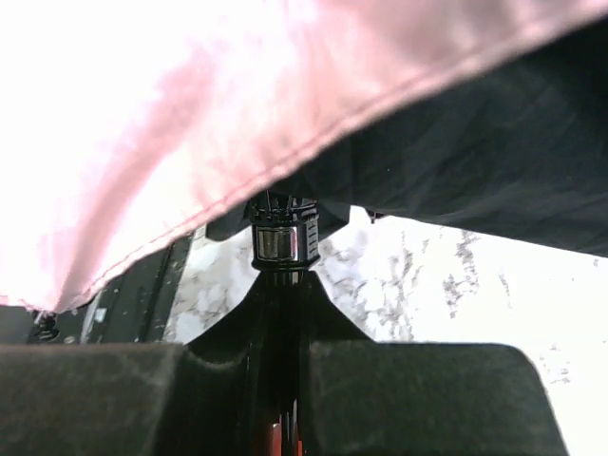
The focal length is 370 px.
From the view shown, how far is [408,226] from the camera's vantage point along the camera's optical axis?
1.869 feet

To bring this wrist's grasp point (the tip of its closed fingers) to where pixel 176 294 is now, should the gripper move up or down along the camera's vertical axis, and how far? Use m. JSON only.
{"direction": "down", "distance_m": 0.063}

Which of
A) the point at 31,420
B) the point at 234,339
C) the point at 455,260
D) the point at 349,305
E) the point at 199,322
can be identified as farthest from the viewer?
the point at 455,260

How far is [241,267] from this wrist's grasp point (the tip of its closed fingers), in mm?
367

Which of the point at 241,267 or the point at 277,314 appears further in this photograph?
the point at 241,267

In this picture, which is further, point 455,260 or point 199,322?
point 455,260

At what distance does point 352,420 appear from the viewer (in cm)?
3.0

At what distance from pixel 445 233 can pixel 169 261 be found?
40.6 cm

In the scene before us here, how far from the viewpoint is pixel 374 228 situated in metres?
0.56

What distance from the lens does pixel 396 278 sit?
1.763ft

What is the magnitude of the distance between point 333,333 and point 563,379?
60.4 centimetres

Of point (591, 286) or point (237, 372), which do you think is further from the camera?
point (591, 286)

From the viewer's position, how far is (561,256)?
0.60m

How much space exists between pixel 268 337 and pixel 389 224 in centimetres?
50.0

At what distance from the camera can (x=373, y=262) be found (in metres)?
0.54

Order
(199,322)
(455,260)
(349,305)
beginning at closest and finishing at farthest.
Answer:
(199,322) < (349,305) < (455,260)

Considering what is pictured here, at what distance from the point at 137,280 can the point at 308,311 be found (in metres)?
0.44

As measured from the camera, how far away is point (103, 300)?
46.2 centimetres

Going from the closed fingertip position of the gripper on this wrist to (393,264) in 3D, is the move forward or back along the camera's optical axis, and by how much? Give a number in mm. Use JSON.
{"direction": "forward", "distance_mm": 395}

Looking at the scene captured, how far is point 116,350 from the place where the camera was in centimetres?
3.4

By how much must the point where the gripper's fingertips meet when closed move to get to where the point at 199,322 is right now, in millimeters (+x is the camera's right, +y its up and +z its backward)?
(-129, -98, -324)

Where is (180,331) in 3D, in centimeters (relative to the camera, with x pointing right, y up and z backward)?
(-15.7, -12.7, -46.6)

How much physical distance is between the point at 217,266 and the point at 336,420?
48.8 centimetres

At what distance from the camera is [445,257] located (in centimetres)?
56.2

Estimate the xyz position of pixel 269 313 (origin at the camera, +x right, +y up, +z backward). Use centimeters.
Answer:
(-1.0, -2.2, -9.9)

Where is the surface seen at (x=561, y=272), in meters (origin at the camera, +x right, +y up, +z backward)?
(0.407, -0.067, -0.588)

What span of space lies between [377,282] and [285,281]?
0.44 meters
